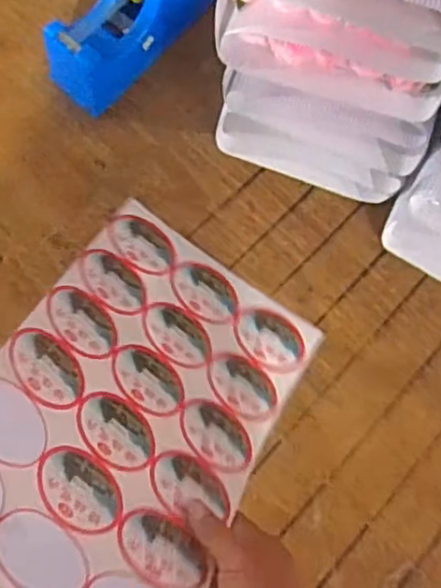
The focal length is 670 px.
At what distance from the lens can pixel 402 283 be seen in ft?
2.18

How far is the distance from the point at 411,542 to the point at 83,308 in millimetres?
349

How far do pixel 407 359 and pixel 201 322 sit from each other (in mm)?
199

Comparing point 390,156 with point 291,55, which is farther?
point 390,156

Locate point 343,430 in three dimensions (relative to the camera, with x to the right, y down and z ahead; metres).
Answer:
(0.110, 0.121, 0.635)

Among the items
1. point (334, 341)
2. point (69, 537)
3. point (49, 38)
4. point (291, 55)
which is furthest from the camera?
point (334, 341)

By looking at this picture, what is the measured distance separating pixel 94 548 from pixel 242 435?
0.16m

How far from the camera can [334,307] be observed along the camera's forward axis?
2.151ft

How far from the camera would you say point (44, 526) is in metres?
0.48

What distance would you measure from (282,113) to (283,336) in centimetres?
20.6

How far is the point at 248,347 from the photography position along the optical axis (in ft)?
2.07

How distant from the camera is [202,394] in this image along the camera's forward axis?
1.941 feet

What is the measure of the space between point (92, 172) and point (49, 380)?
0.23 m

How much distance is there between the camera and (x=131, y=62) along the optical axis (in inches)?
24.92

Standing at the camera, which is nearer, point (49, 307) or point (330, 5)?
point (330, 5)

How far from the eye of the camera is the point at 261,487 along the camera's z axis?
608 mm

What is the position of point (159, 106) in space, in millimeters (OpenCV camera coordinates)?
(-63, -195, 674)

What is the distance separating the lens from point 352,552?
616 mm

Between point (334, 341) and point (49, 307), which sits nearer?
point (49, 307)

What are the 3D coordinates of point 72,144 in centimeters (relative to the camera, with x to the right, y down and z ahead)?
(-15.0, -15.1, 65.8)

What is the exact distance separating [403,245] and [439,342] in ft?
0.32

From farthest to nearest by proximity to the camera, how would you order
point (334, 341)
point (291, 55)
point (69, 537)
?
point (334, 341) > point (291, 55) > point (69, 537)

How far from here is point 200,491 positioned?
0.55 metres
